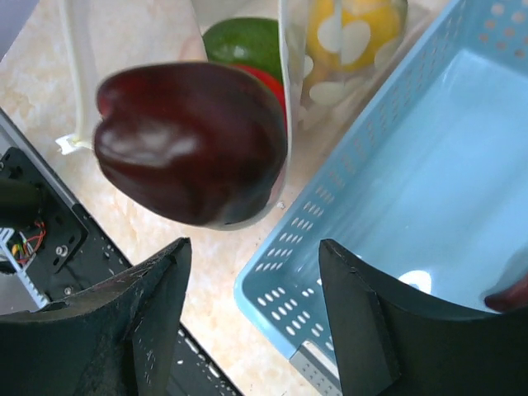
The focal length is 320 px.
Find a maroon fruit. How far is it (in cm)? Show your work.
Location: (190, 140)
Edge pixels: (93, 136), (287, 150)
Span in the image = sqrt((287 - 93)**2 + (150 - 136)**2) = 195 px
Physical span ~ 7.9 cm
Depth = focal length * physical span / span in the image = 320 * 7.9 / 195 = 13.0 cm
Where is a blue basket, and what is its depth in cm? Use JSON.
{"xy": [329, 219], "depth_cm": 29.9}
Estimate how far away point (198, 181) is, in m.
0.12
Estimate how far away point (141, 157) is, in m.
0.12
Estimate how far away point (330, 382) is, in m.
0.21
